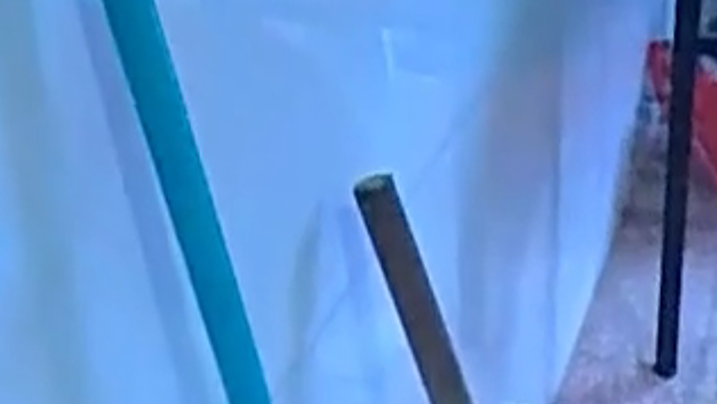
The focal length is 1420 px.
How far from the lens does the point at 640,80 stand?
2.551m

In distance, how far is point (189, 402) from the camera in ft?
2.703

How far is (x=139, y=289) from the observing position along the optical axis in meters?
0.781

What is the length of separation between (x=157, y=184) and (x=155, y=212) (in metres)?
0.022

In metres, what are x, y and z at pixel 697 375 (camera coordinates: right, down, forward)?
(0.464, 0.238, 1.911)

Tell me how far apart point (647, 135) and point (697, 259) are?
0.441 metres

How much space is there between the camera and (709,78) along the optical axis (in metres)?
2.239

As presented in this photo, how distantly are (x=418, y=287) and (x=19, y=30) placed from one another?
1.338 feet

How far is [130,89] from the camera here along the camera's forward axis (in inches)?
26.72

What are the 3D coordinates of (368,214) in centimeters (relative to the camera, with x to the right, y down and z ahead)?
(0.7, 0.9, 97.2)

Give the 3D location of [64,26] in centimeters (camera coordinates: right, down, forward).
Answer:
(-13.5, -8.1, 67.0)

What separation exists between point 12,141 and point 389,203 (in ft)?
0.954

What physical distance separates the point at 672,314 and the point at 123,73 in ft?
4.541

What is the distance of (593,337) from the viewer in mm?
2045

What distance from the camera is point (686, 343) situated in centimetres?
194.3

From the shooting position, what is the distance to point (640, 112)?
266.4cm

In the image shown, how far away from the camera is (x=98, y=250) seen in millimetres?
771
